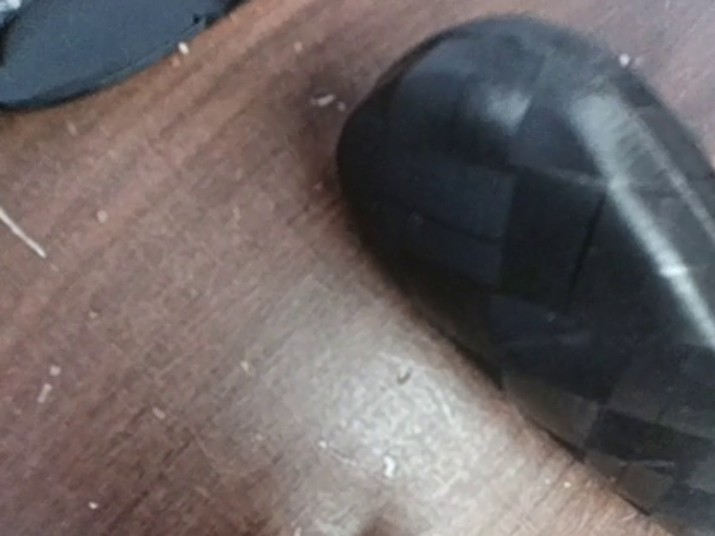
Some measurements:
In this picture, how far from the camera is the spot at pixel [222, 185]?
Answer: Approximately 0.107 m.
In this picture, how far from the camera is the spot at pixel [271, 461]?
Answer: Approximately 0.106 m.
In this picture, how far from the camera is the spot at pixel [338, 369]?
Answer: Approximately 0.112 m.
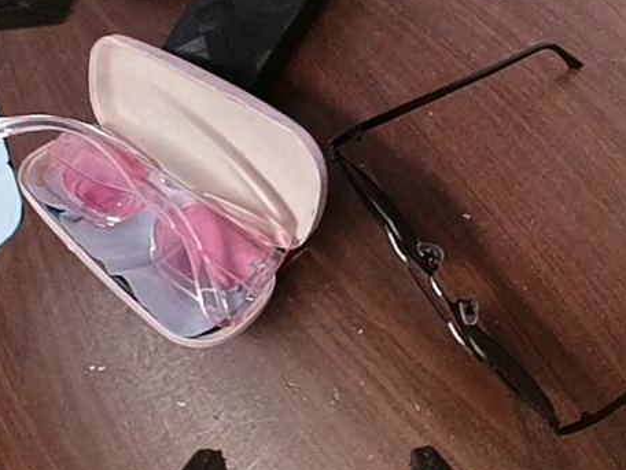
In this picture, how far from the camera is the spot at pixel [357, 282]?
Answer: Approximately 0.209 m.
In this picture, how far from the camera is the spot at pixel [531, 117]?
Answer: Approximately 0.210 m.
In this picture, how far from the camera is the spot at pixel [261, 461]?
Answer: Approximately 0.196 m.
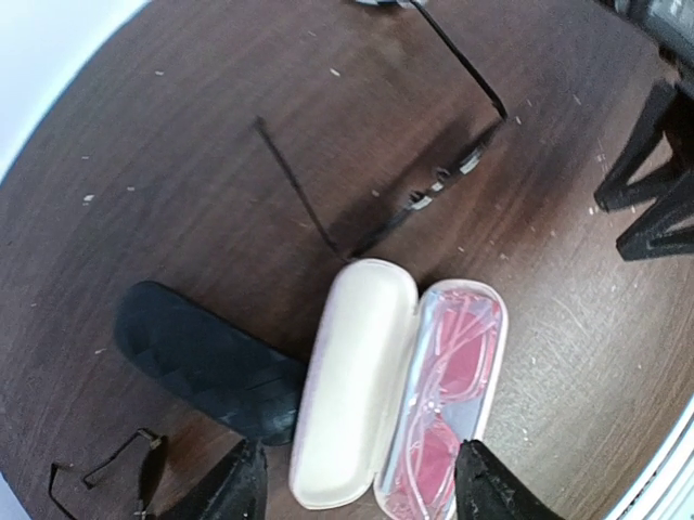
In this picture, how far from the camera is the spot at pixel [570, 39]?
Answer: Approximately 0.256 m.
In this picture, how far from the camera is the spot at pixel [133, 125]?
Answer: Approximately 0.280 m.
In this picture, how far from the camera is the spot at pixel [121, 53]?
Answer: Approximately 0.297 m.
